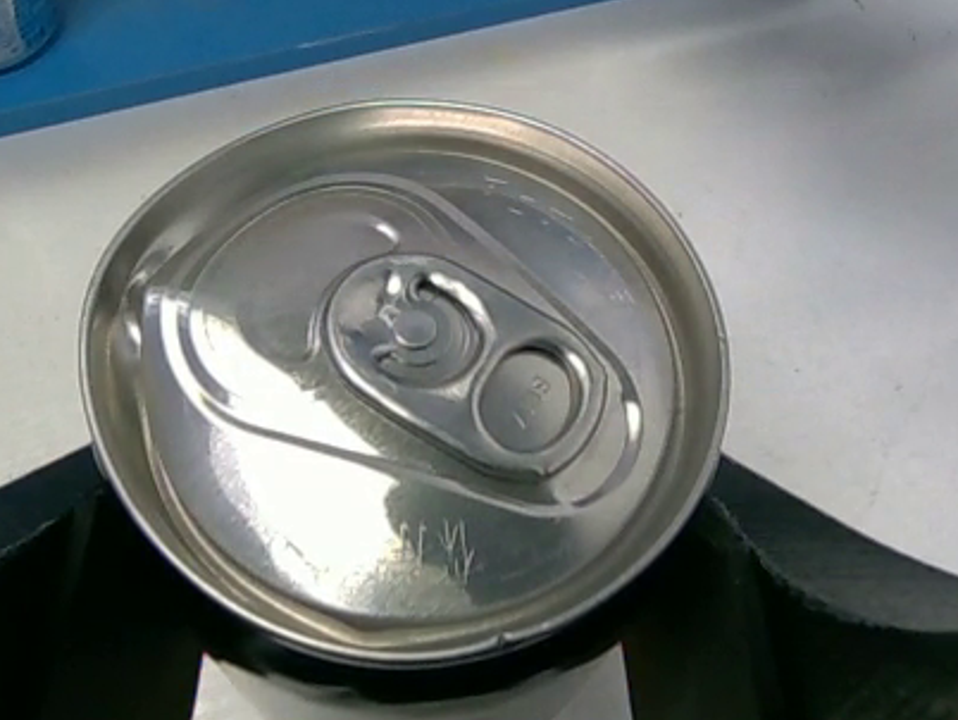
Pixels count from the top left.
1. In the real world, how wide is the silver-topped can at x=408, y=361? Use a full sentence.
To fit around the silver-topped can at x=408, y=361, the fingers should spread 57 millimetres.
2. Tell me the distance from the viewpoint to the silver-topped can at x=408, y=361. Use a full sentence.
The camera is separated from the silver-topped can at x=408, y=361 by 87 millimetres.
